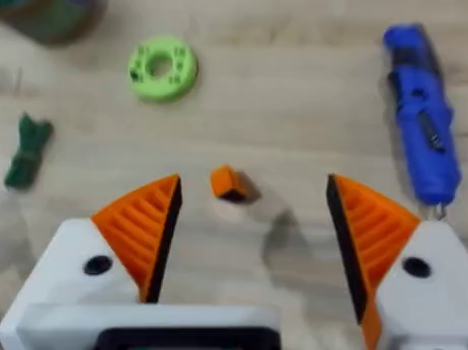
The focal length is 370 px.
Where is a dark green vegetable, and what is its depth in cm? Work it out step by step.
Pixel: (26, 150)
Edges: (13, 189), (37, 122)
Apparent size = sqrt((37 - 13)^2 + (189 - 122)^2) = 71 px
Actual size: about 9.1 cm
Depth = focal length * actual size / apparent size = 370 * 9.1 / 71 = 47.4 cm
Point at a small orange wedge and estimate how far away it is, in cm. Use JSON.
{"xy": [230, 182], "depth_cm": 35.9}
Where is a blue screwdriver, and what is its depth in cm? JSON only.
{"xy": [421, 127], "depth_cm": 37.3}
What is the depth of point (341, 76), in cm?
44.4
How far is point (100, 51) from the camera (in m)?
0.519
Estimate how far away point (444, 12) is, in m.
0.440
